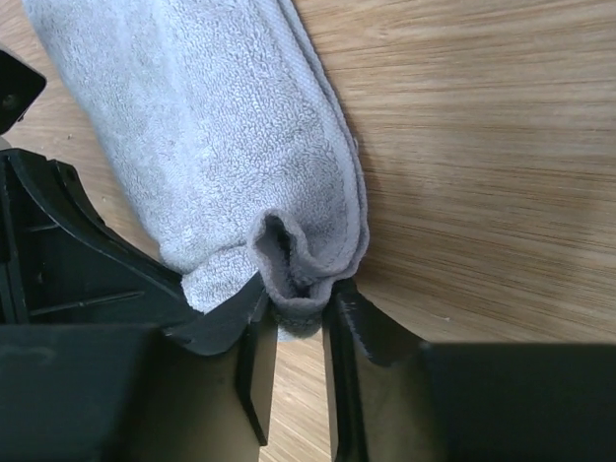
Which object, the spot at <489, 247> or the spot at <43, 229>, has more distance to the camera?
The more distant is the spot at <43, 229>.
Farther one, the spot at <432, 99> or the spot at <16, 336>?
The spot at <432, 99>, I'd say.
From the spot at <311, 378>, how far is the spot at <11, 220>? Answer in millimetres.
It comes to 154 millimetres.
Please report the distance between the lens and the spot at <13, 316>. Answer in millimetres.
It's about 168 millimetres away.
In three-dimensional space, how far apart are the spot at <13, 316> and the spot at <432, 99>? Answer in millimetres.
191 millimetres or so.
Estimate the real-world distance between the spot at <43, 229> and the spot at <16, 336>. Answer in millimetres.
Roughly 173 millimetres.
